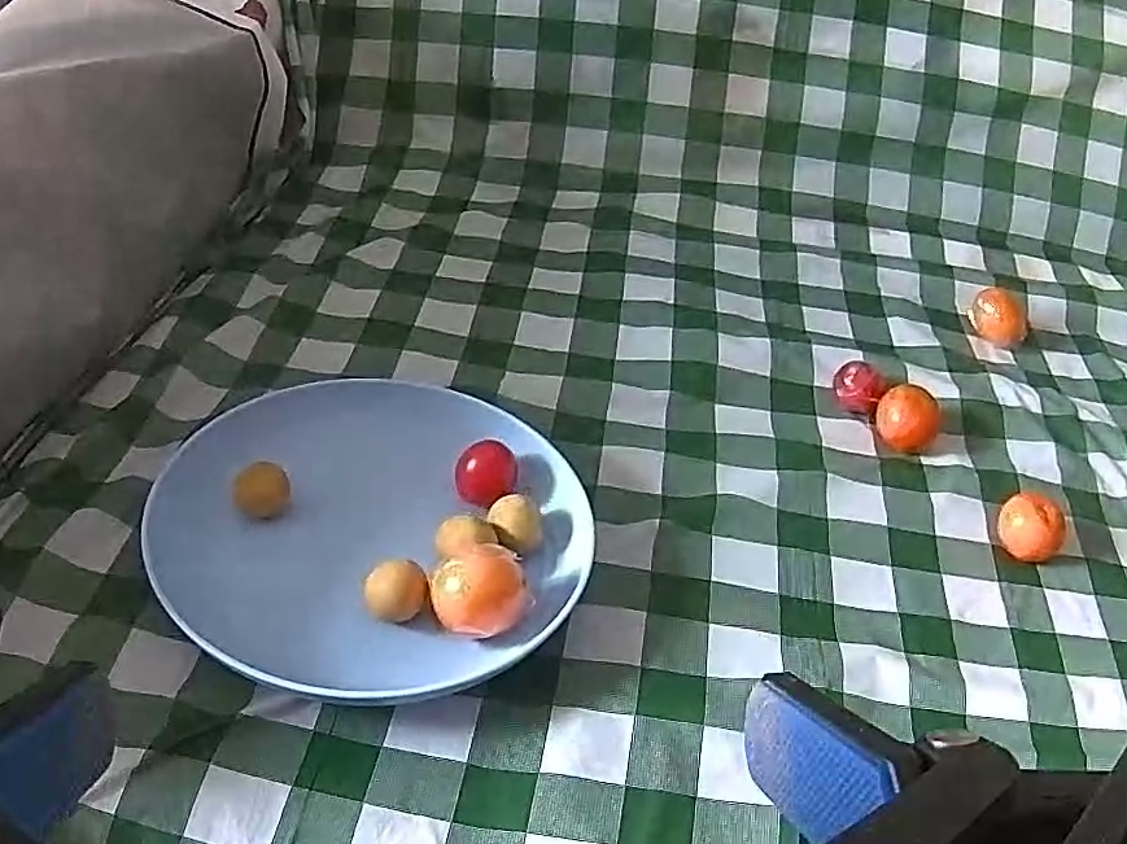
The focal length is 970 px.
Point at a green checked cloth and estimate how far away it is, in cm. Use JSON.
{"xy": [726, 21], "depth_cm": 65.5}
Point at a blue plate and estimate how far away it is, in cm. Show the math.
Location: (272, 595)
Edge pixels: (142, 542), (593, 542)
Size in the image = 593 - 142 = 451 px
Real size ≈ 19.3 cm
Depth = focal length · real size / size in the image = 970 · 19.3 / 451 = 41.5 cm
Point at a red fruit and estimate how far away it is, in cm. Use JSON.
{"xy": [489, 466], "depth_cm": 44.7}
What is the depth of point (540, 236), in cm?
66.0
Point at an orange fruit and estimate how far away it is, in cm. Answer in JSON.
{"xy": [907, 419], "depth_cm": 48.2}
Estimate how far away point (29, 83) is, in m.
0.469
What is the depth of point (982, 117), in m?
0.627
